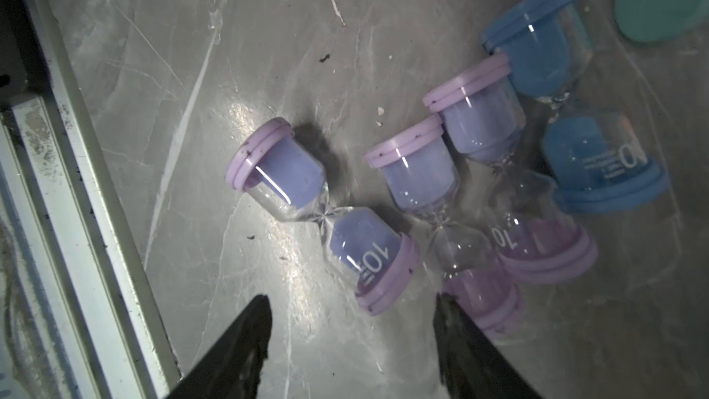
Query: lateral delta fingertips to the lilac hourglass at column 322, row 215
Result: Estimate: 15 mm to the left.
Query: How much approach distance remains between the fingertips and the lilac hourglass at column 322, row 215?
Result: Estimated 70 mm.
